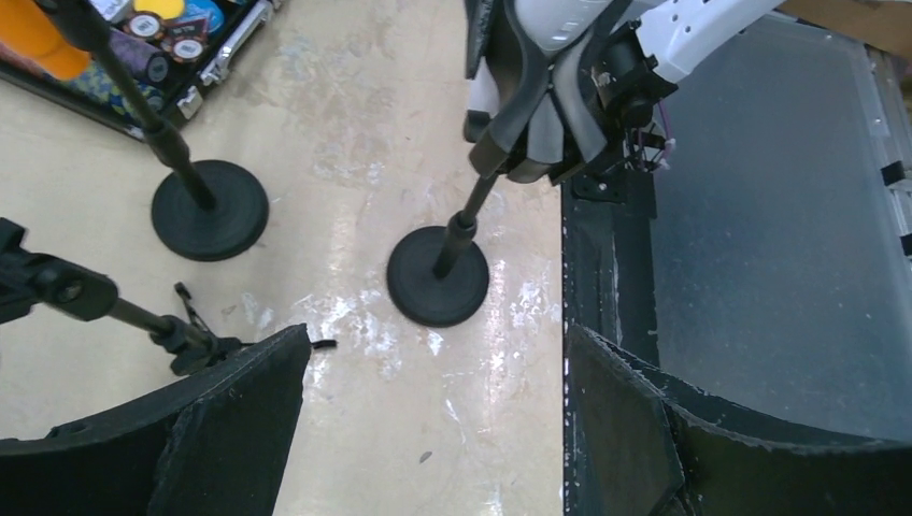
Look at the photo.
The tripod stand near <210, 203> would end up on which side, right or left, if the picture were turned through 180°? Right
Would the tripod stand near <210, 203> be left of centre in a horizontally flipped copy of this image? No
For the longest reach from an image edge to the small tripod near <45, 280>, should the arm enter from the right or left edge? Right
